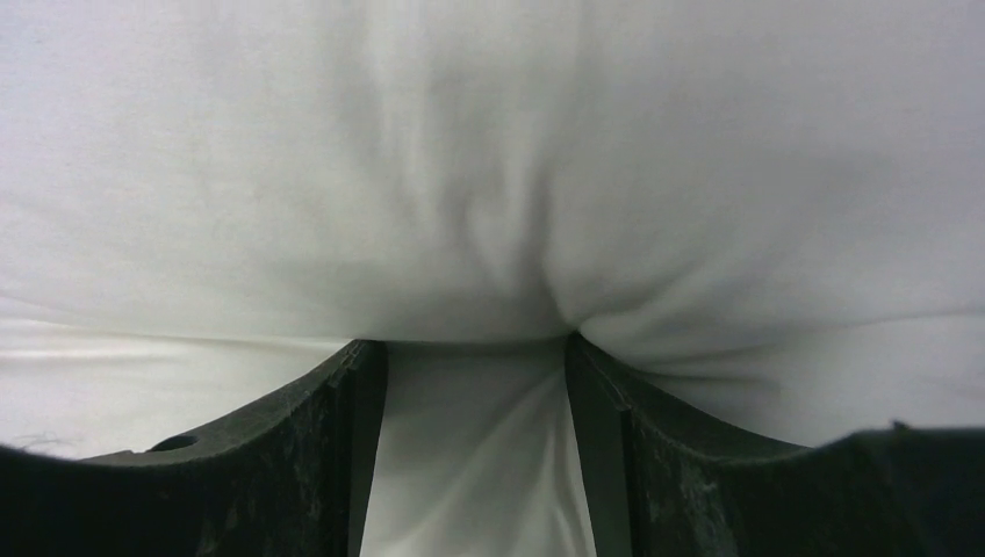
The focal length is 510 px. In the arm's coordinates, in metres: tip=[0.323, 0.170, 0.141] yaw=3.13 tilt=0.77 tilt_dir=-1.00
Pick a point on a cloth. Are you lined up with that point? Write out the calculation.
Cloth: pixel (668, 174)
Where the gripper would land if lowered vertically: (477, 345)
Error right in the image: about 0.049 m
Error up in the image: about 0.050 m
Image right, in the arm's axes = (cos(yaw), sin(yaw)) = (cos(3.13), sin(3.13)) = (-1.000, 0.012)
Image up, in the arm's axes = (-sin(yaw), cos(yaw)) = (-0.012, -1.000)
Move = error right * image right + error up * image up = 0.049 * (-1.000, 0.012) + 0.050 * (-0.012, -1.000) = (-0.050, -0.049) m
Goal = tip + move = (0.323, 0.170) + (-0.050, -0.049) = (0.273, 0.121) m
Length of the move = sqrt((-0.050)^2 + (-0.049)^2) = 0.070 m
Lined up (within 0.02 m)? 0.070 >= 0.02, so no
